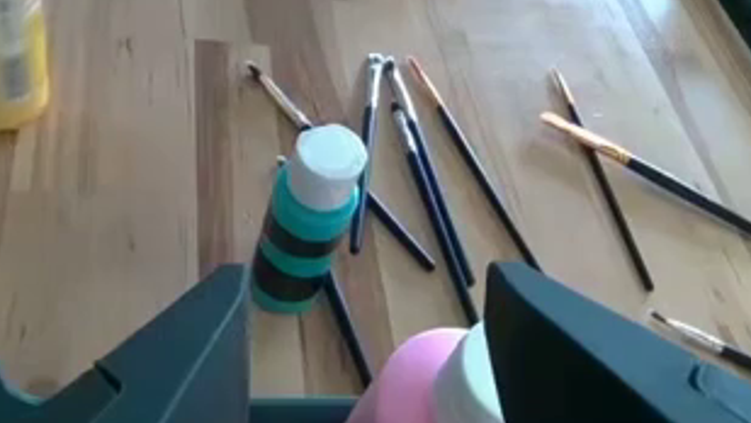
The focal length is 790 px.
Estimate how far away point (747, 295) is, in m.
0.42
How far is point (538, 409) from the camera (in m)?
0.09
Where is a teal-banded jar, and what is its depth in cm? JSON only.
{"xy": [322, 171], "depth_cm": 28.5}
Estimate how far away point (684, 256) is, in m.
0.43
